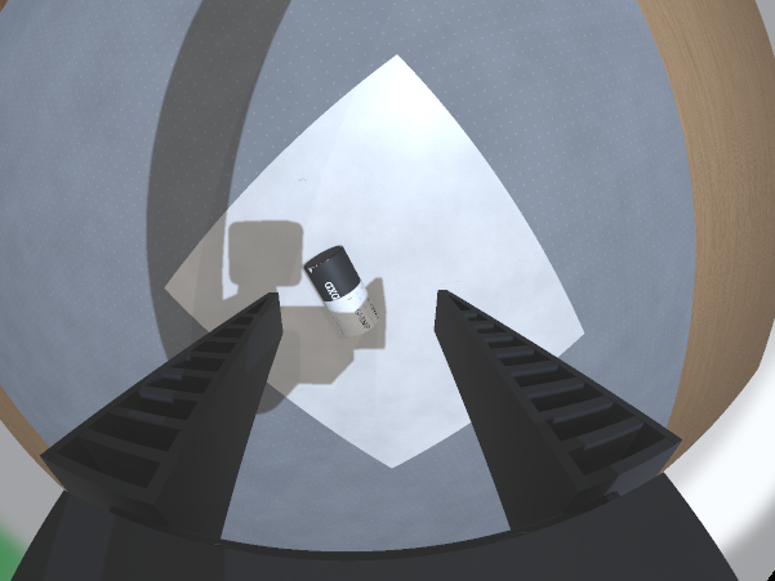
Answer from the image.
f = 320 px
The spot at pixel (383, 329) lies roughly 9.6cm from the fingertips.
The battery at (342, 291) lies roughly 5.4cm from the fingertips.
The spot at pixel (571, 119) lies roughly 19.6cm from the fingertips.
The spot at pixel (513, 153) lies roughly 14.5cm from the fingertips.
